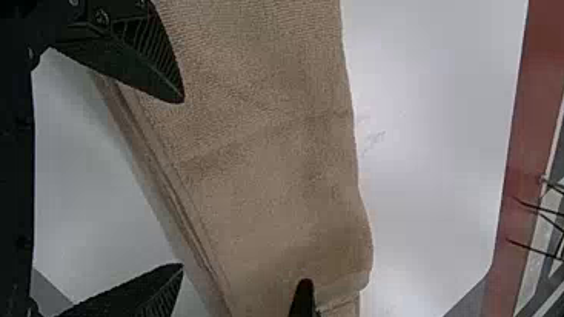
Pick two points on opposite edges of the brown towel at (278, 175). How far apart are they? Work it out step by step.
True size ≈ 18.6 cm
Edges: (147, 194), (357, 164)
Size in pixels = √((357 − 147)² + (194 − 164)²) = 212 px
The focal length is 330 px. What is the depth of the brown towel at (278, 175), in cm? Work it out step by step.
Depth = focal length × true size ÷ size in pixels = 330 × 18.6 ÷ 212 = 29.0 cm
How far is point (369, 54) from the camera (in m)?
0.32
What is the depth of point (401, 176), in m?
0.42
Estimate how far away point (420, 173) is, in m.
0.44
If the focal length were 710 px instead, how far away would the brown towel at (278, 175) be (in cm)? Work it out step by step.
Depth = focal length × true size ÷ size in pixels = 710 × 18.6 ÷ 212 = 62.3 cm
